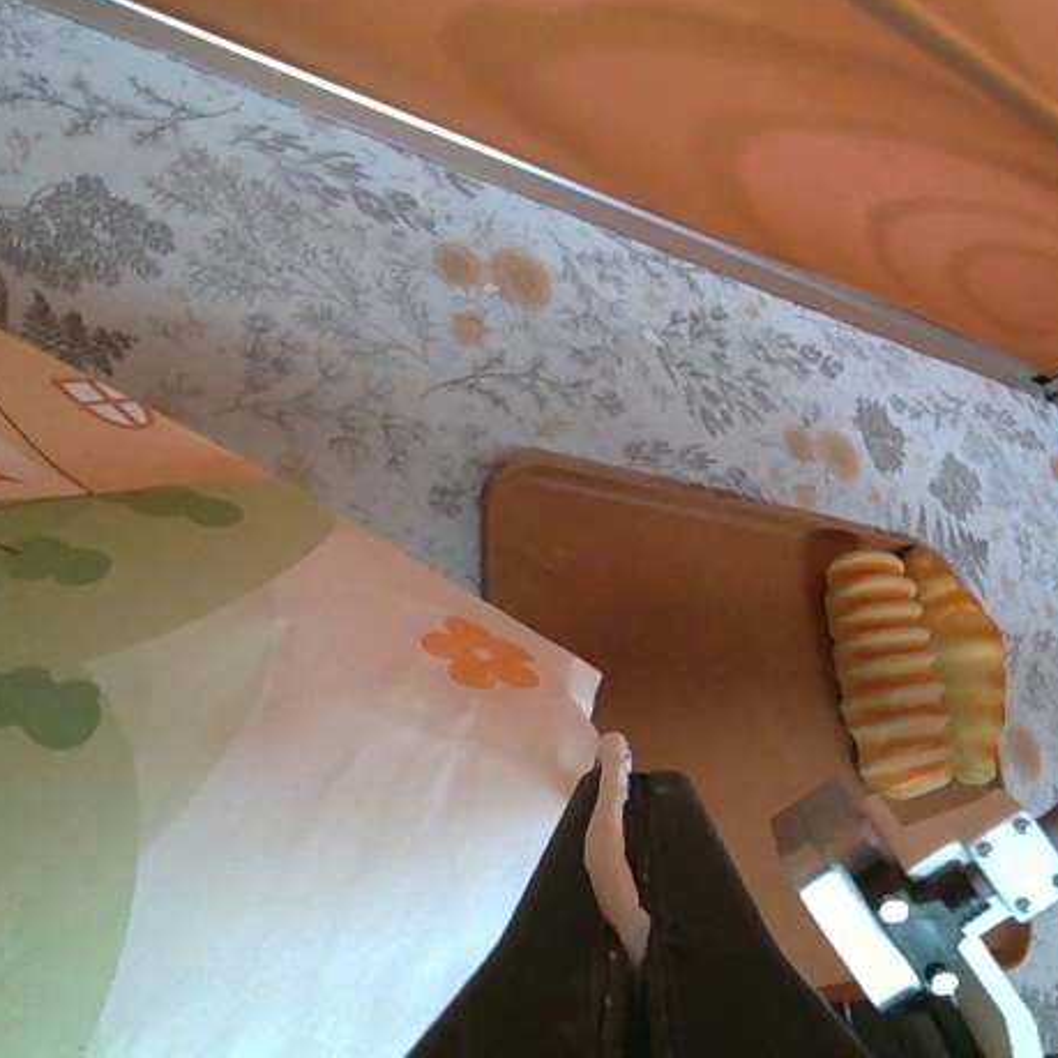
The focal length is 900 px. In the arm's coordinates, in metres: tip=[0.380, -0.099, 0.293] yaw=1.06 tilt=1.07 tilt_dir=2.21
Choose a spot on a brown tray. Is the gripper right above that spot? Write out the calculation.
Brown tray: pixel (637, 621)
Where the gripper would land: (125, 910)
Gap right in the picture ≈ 0.211 m
Gap up in the picture ≈ 0.145 m
Picture right, in the arm's axes = (cos(yaw), sin(yaw)) = (cos(1.06), sin(1.06)) = (0.489, 0.872)
Picture up, in the arm's axes = (-sin(yaw), cos(yaw)) = (-0.872, 0.489)
Move = gap right × picture right + gap up × picture up = 0.211 × (0.489, 0.872) + 0.145 × (-0.872, 0.489) = (-0.023, 0.255) m
Target = tip + move = (0.380, -0.099) + (-0.023, 0.255) = (0.357, 0.156) m
Distance to move = √((-0.023)² + 0.255²) = 0.256 m
Lined up (within 0.02 m)? 0.256 ≥ 0.02, so no
